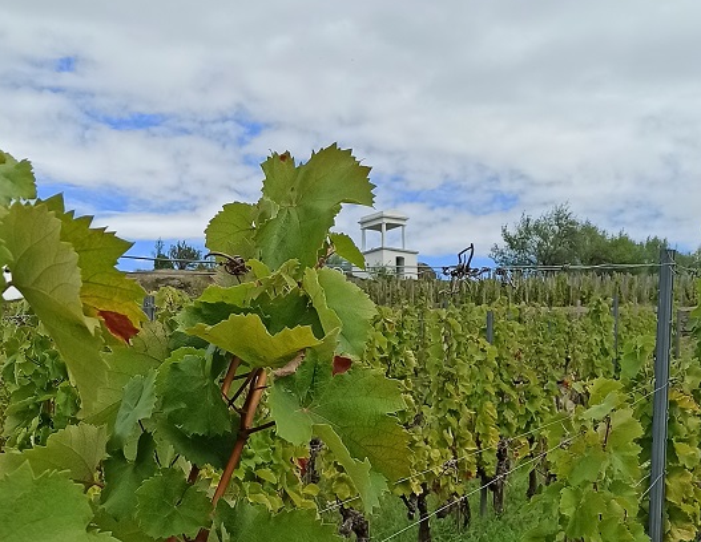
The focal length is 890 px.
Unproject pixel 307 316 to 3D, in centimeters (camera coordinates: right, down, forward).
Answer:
(-5, 6, 110)

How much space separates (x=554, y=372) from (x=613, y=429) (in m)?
7.29

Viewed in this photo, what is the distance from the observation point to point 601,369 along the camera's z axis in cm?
1145

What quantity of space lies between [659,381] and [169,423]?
402 cm

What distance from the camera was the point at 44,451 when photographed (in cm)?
113

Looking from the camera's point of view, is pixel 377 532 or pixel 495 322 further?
pixel 495 322

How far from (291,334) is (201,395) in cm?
19

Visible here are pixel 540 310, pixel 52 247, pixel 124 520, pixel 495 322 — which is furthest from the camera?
pixel 540 310

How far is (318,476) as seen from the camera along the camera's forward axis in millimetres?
8252

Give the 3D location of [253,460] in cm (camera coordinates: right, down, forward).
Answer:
(-60, 116, 550)

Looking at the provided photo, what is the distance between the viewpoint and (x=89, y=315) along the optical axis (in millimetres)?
783

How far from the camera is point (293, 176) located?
1239 mm

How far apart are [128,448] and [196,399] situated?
4.8 inches

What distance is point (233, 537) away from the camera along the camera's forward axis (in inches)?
43.7

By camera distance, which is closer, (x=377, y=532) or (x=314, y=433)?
(x=314, y=433)

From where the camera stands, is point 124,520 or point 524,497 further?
point 524,497

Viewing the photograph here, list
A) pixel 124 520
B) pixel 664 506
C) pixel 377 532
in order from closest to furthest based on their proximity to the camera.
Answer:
pixel 124 520 < pixel 664 506 < pixel 377 532

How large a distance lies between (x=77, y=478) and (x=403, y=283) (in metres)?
14.8

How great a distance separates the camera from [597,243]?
169 ft

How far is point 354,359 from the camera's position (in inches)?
46.3

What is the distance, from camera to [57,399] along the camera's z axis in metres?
4.72

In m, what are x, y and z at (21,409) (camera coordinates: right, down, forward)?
(-1.84, 0.78, 5.00)

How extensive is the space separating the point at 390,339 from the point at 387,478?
302 inches
